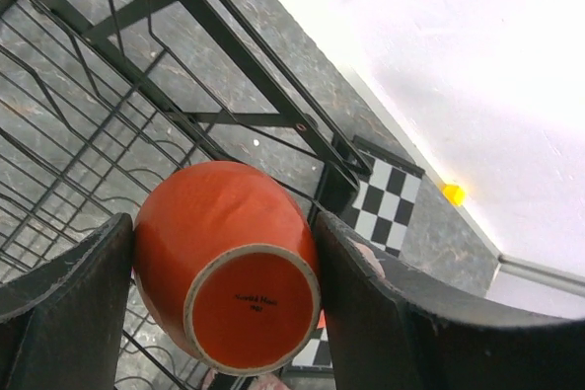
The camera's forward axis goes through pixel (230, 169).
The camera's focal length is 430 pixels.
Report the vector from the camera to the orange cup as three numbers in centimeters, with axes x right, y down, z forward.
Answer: (-0.1, 2.2, 10.7)
